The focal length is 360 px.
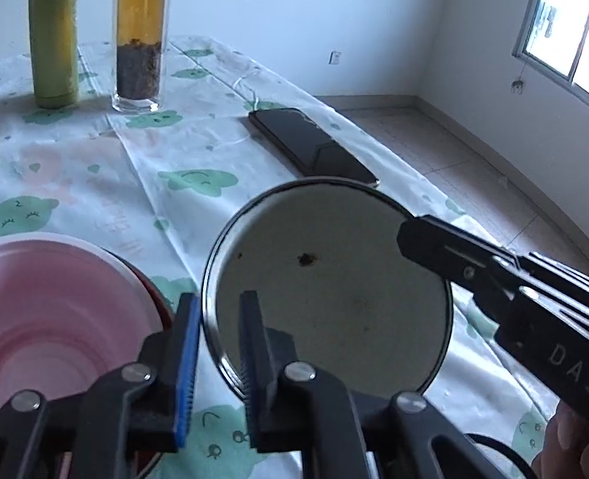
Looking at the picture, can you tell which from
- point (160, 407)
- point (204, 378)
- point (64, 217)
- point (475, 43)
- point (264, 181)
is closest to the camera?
point (160, 407)

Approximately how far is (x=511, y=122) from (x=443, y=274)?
3118mm

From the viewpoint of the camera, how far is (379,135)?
2401 mm

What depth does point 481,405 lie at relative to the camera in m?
0.21

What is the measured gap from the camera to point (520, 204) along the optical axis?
2353mm

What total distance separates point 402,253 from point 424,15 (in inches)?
123.72

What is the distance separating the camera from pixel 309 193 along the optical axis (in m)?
0.16

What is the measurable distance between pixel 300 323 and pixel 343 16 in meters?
2.47

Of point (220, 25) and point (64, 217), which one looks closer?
point (64, 217)

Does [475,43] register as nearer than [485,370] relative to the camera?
No

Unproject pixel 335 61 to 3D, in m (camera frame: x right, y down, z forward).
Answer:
(0.329, -1.219, 2.305)

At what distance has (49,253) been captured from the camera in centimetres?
13.6

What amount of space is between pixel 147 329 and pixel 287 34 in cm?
222.0

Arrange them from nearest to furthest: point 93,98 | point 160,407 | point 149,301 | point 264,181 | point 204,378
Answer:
point 160,407 < point 149,301 < point 204,378 < point 264,181 < point 93,98

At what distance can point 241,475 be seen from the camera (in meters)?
0.15

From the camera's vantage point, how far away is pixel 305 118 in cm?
42.9

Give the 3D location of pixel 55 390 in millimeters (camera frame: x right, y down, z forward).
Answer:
(-111, 77, 137)

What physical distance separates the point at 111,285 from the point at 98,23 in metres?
1.73

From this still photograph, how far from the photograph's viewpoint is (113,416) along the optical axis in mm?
60

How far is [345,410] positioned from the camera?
6.9 cm

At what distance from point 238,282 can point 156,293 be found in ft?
0.12

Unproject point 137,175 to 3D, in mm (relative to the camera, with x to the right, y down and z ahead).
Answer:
(-129, -52, 276)

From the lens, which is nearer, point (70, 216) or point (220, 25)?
point (70, 216)
